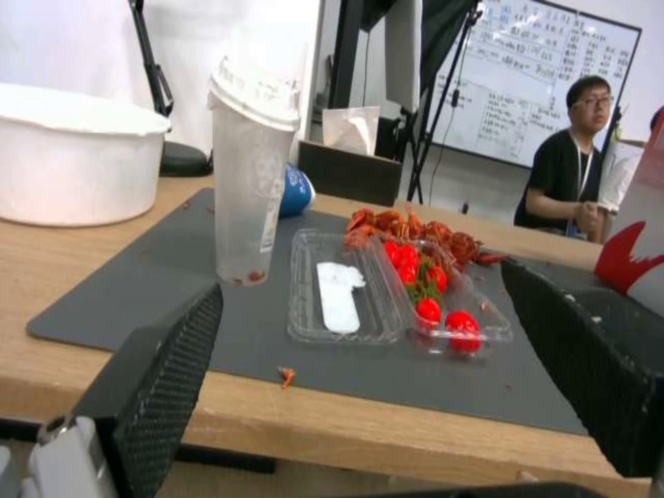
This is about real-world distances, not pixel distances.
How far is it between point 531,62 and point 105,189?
9.184 ft

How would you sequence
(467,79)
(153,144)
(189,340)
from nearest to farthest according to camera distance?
(189,340)
(153,144)
(467,79)

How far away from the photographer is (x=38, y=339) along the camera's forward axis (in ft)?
0.774

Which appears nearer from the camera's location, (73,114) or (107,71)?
(73,114)

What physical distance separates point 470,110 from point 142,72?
90.64 inches

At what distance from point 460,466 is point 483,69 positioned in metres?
2.633

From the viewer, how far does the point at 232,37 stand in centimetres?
75.1

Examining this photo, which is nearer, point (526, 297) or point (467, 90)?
point (526, 297)

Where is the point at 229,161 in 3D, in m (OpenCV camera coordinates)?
(-0.095, -0.063, 0.313)

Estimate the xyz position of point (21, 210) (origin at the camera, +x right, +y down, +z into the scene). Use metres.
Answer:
(-0.330, -0.033, 0.354)

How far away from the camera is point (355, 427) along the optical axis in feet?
0.746

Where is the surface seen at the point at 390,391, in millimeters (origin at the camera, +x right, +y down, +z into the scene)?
(46, 82, 262)

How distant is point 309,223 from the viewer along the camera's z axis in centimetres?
55.6

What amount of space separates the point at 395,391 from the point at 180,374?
20.5cm

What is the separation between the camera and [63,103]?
487 millimetres

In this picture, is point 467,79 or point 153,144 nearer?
point 153,144

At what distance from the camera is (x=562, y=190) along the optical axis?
1.884 meters

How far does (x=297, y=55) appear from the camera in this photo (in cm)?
72.9

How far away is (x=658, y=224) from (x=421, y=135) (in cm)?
201.7

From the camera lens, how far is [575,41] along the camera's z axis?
2.355 m

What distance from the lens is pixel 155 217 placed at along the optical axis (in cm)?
45.2

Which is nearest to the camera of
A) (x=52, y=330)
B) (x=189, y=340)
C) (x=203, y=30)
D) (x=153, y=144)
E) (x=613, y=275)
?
(x=189, y=340)

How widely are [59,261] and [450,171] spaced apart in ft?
9.198
